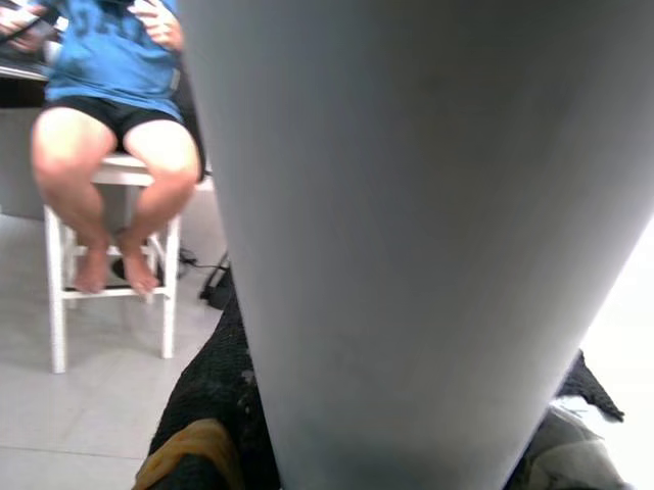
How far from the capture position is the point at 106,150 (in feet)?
3.089

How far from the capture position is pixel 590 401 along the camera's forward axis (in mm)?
63

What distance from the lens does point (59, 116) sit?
0.880 m

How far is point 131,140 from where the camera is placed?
97.4cm

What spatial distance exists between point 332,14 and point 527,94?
15mm

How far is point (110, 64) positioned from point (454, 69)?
1.129 metres

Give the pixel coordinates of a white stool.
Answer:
(127, 177)

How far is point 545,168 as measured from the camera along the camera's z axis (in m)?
0.031

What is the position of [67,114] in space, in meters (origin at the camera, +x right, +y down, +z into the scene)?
(-0.560, -0.273, 0.888)

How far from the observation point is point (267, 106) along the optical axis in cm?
3.3

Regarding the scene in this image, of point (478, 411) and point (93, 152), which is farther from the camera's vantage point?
point (93, 152)

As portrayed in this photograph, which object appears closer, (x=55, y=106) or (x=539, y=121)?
(x=539, y=121)

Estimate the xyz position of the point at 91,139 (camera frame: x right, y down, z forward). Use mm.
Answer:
(-517, -223, 904)

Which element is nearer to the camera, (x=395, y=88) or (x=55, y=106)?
(x=395, y=88)

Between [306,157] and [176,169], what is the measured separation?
101.9 cm

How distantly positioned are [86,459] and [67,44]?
2.926 feet

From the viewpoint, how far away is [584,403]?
0.207 feet

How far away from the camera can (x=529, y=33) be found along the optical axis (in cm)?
2.8
